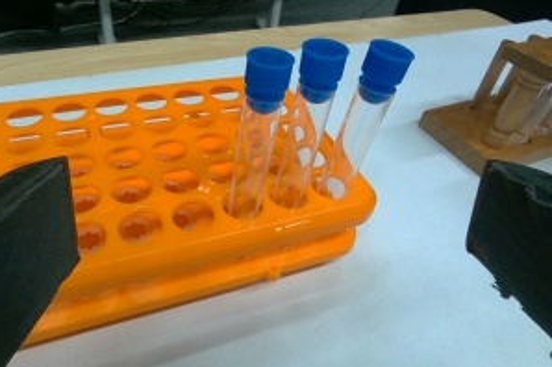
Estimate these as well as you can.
[request] distance camera the test tube at (389, 58)
In m, please. A rough figure will do.
[reply] 0.14 m.
[request] which one closer to camera, the blue screw cap at (269, 60) or the orange plastic rack at (145, 139)?
[reply] The blue screw cap.
[request] What's the physical length of the blue screw cap at (269, 60)? In m, please. A rough figure will do.
[reply] 0.02 m.
[request] Q: distance between the orange plastic rack at (145, 139) and the test tube at (389, 58)? In m, please. A rough figure will do.
[reply] 0.12 m.
[request] Verify: width of the blue screw cap at (269, 60) > 0.028 m? (yes/no)
[reply] No.
